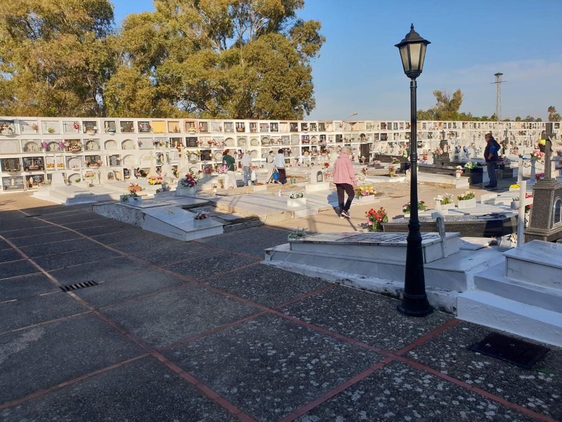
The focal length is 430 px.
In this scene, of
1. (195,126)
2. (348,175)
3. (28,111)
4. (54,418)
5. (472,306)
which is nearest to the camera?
(54,418)

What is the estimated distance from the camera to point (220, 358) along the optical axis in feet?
12.9

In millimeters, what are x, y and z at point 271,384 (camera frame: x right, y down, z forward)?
(-74, 1404, 3449)

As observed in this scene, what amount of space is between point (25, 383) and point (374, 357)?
303cm

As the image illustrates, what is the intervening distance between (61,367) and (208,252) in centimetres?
440

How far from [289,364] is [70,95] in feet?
109

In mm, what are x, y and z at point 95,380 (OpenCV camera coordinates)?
(-1588, 1452, 3637)

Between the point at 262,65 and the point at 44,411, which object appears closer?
the point at 44,411

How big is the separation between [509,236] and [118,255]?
6917mm

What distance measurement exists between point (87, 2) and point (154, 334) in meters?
33.6

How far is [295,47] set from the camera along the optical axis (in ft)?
122

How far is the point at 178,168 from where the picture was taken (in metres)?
22.3

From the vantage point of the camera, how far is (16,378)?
3.75 meters

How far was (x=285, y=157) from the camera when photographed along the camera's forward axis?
87.6 feet

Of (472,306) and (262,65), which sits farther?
(262,65)

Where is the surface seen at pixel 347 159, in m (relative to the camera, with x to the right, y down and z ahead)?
(1.54, -1.20, 9.88)

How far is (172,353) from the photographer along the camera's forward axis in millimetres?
4082

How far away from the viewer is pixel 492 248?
5727mm

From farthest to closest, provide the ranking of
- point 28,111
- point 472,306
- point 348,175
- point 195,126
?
1. point 28,111
2. point 195,126
3. point 348,175
4. point 472,306

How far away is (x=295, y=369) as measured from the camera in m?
3.64

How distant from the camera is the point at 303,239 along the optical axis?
6.61m

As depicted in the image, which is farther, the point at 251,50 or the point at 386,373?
the point at 251,50

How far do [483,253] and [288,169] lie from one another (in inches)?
687
